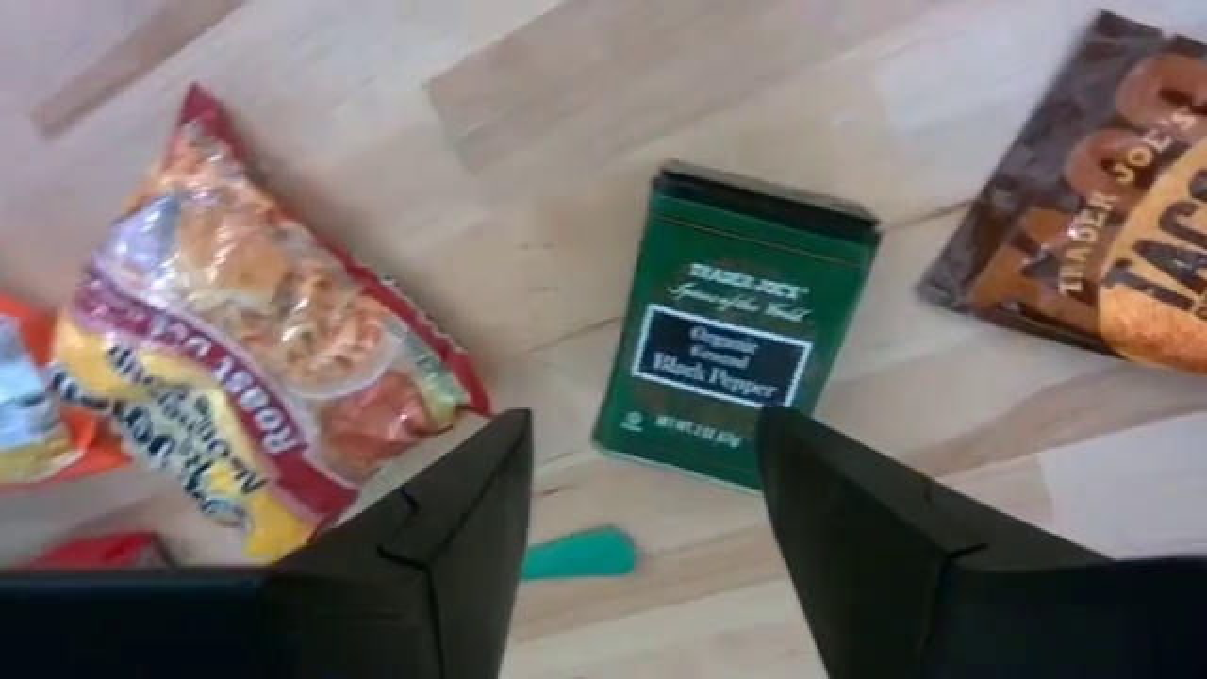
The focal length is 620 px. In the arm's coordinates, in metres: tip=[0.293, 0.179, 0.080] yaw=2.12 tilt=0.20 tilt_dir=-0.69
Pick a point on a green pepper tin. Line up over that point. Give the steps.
Green pepper tin: at (738, 331)
Where the gripper would land: (682, 318)
Error right in the image ≈ 0.014 m
Error up in the image ≈ -0.003 m
Image right, in the arm's axes = (cos(yaw), sin(yaw)) = (cos(2.12), sin(2.12)) = (-0.522, 0.853)
Image up, in the arm's axes = (-sin(yaw), cos(yaw)) = (-0.853, -0.522)
Move = error right * image right + error up * image up = 0.014 * (-0.522, 0.853) + (-0.003) * (-0.853, -0.522) = (-0.005, 0.014) m
New position = tip + move = (0.293, 0.179) + (-0.005, 0.014) = (0.288, 0.193) m
Distance to move = sqrt((-0.005)^2 + 0.014^2) = 0.015 m
Lined up already (within 0.02 m)? 0.015 < 0.02, so yes
